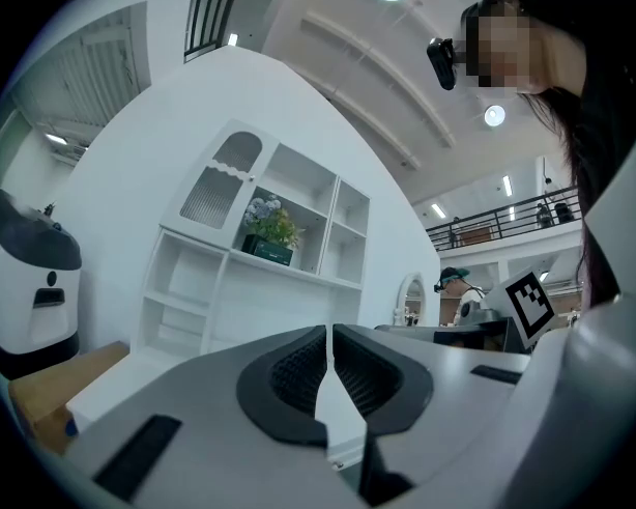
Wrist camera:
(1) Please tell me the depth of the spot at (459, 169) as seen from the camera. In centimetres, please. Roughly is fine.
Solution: 391
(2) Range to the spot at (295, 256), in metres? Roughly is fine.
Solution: 0.94
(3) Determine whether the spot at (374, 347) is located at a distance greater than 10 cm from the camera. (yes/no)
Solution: no
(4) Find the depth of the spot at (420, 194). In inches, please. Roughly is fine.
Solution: 201
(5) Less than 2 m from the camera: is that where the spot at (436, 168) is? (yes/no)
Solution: no
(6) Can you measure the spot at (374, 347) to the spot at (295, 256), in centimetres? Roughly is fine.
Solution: 88
